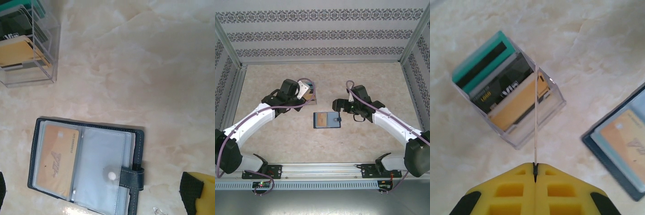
Prompt: How far in front of the end effector tip, along its axis, is the tan card at (x=57, y=159)?
1. 24.5 centimeters
2. 12.2 centimeters
3. 6.1 centimeters
Response: 2. 12.2 centimeters

Prompt: Relative to the hand, does the tan card at (x=57, y=159) fall on the left or right?
1. left
2. right
Response: 1. left

